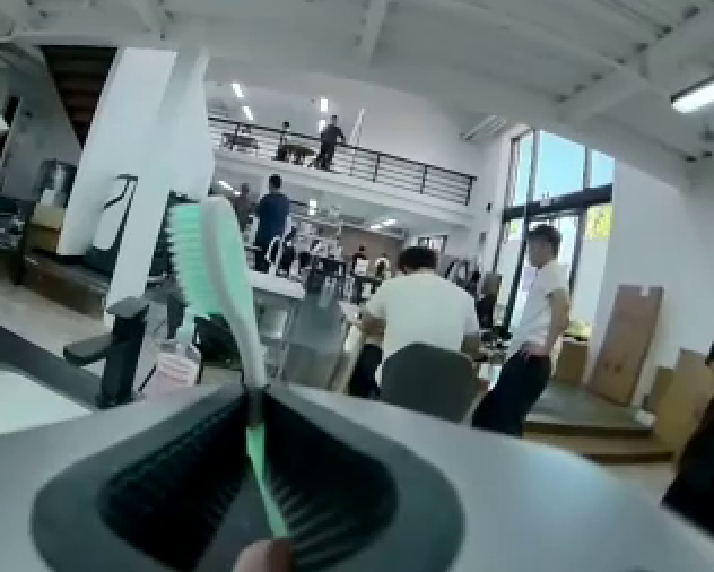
Query: The spot at column 86, row 222 — depth (cm)? Roughly is fine. Leave out the unit.
Result: 245
Query: Distance from camera to the spot at column 80, row 222: does it exceed 500 centimetres?
Result: no
Query: Can you tell how far the spot at column 53, row 19 is from the camera (cm)? Roughly is fine. Leave out the unit.
Result: 179
Query: In three-dimensional space, how far apart are the spot at column 477, row 28 and the spot at column 35, row 21 (cm)? Roughly is fine. Leave out the unit.
Result: 413
Query: From where this photo was taken, how far away is the spot at column 35, row 21 (cm)? Roughly is fine. Leave out the unit.
Result: 173
Query: Give an estimate of the distance between the spot at column 53, row 19 and the spot at column 233, row 46. Report lengths in cm. Roughly is fine. Leave out the unit.
Result: 211
